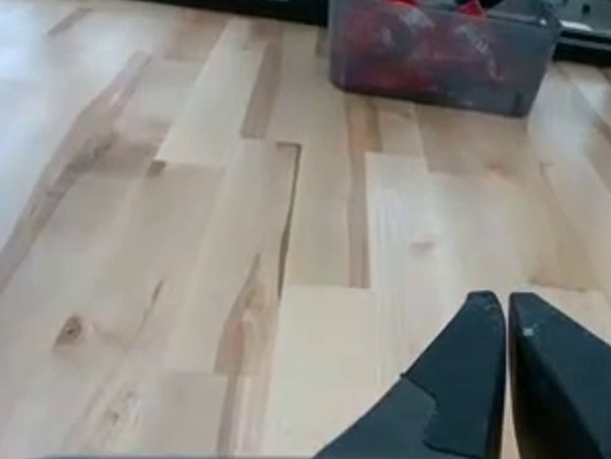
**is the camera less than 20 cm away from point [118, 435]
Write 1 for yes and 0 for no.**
0

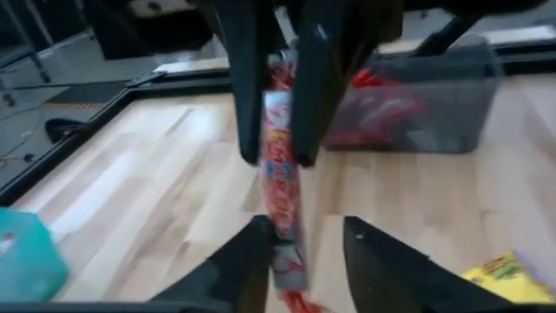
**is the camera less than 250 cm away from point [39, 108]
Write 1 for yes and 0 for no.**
0

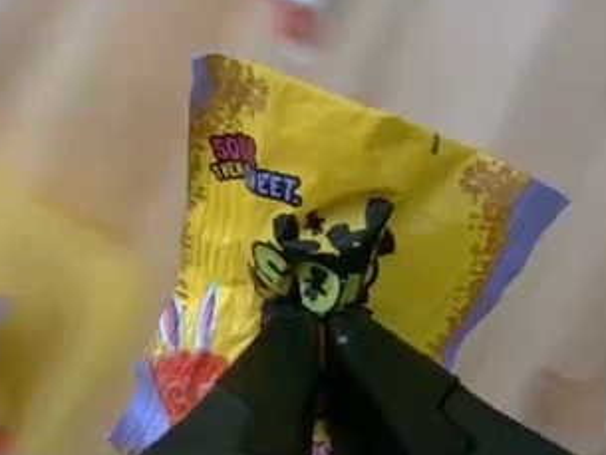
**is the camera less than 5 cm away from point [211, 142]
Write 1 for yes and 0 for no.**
0

